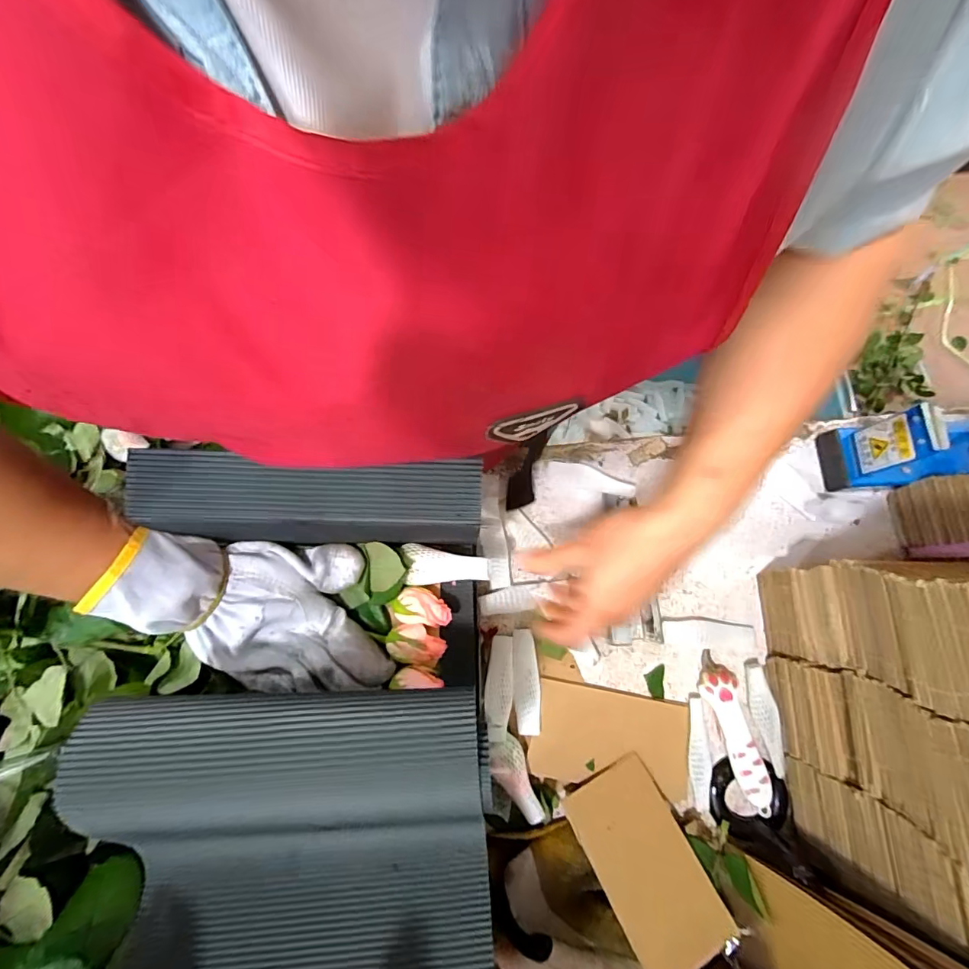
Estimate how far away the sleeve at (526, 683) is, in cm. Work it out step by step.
Edge pixels: (526, 629), (527, 737)
Actual size across the line of sight ~ 9.8 cm
Size in the image = sqrt((527 - 526)**2 + (737 - 629)**2) = 108 px
Focal length ~ 480 px
Distance from the camera = focal length * actual size / size in the image = 480 * 9.8 / 108 = 43.6 cm
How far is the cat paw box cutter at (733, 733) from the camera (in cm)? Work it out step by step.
Edge pixels: (705, 650), (763, 817)
Actual size across the line of sight ~ 15.7 cm
Size in the image = sqrt((763 - 705)**2 + (817 - 650)**2) = 177 px
Distance from the camera = focal length * actual size / size in the image = 480 * 15.7 / 177 = 42.6 cm
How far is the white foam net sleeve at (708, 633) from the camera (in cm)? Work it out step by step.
Edge pixels: (662, 633), (755, 633)
Actual size across the line of sight ~ 8.6 cm
Size in the image = 755 - 662 = 93 px
Distance from the camera = focal length * actual size / size in the image = 480 * 8.6 / 93 = 44.4 cm
